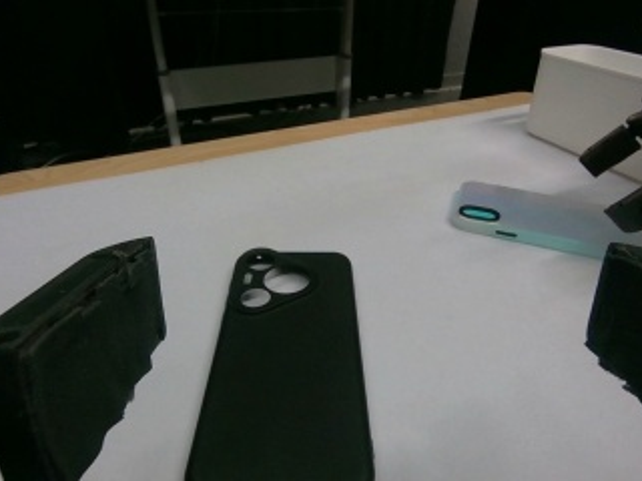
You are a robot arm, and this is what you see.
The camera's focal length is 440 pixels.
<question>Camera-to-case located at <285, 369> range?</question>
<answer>Around 21.9 cm</answer>
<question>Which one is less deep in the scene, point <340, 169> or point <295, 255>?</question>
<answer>Point <295, 255></answer>
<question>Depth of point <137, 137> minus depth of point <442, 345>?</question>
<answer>Around 166.7 cm</answer>
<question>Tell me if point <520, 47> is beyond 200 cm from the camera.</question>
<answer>Nope</answer>
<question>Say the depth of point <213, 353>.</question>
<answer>Around 23.0 cm</answer>
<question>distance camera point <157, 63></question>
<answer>Around 155.9 cm</answer>
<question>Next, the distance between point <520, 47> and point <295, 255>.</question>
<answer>Around 137.1 cm</answer>
